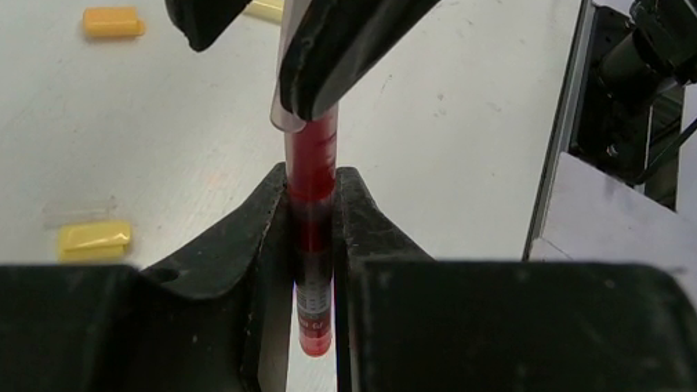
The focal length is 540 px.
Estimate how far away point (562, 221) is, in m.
0.448
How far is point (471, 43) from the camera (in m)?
0.523
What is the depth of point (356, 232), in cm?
9.5
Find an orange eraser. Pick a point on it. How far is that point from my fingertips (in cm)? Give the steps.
Where the fingertips would meet: pixel (318, 177), depth ≈ 14.9 cm
Orange eraser: pixel (106, 21), depth ≈ 41.8 cm
Forward = object depth - fingertip depth = 41.8 - 14.9 = 26.9 cm
Right of the fingertips ≈ -17.3 cm
Down from the fingertips ≈ -9.1 cm
Total distance = sqrt(forward^2 + right^2 + down^2) = sqrt(26.9^2 + (-17.3)^2 + (-9.1)^2) = 33.3 cm
